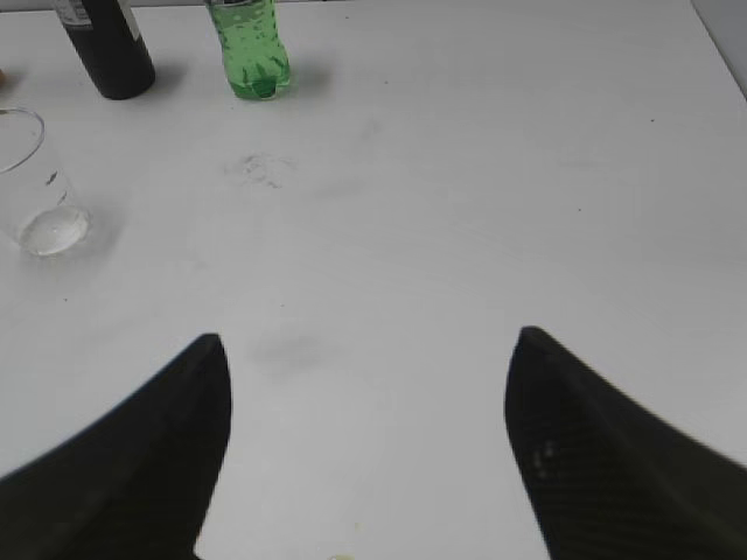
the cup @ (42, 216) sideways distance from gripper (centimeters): 23.2 left
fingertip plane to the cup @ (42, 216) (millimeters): 300
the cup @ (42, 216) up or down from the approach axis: down
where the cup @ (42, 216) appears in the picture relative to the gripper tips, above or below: above
